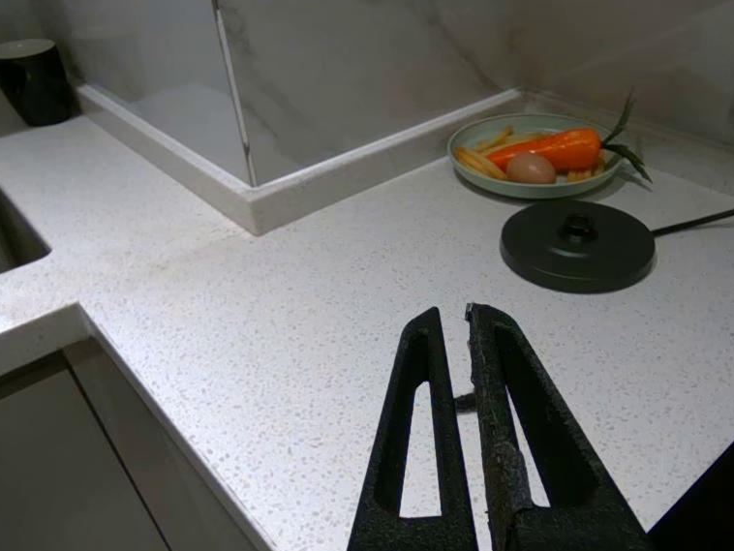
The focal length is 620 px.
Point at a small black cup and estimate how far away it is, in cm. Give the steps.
Position in the image: (22, 61)
Edges: (4, 92), (64, 70)
Size in the image = sqrt((64 - 4)^2 + (92 - 70)^2) = 64 px
Real size: about 8.0 cm
Depth = focal length * real size / size in the image = 620 * 8.0 / 64 = 77.5 cm
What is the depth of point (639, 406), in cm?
42.3
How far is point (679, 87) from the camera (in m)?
0.639
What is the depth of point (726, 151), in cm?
62.9
